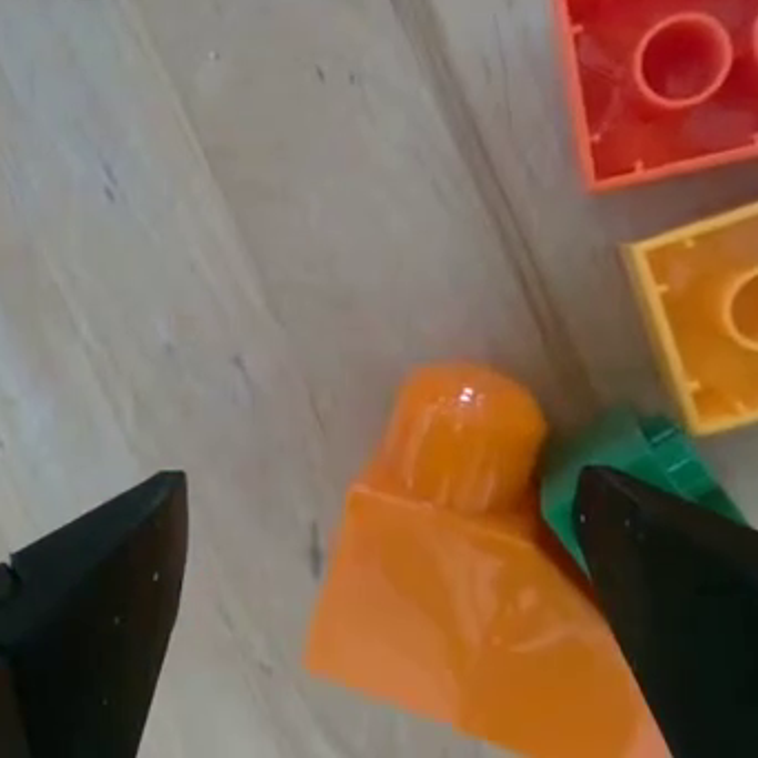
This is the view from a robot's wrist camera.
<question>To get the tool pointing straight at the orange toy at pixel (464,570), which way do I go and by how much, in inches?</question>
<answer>0.5 inches right / 0.4 inches down</answer>
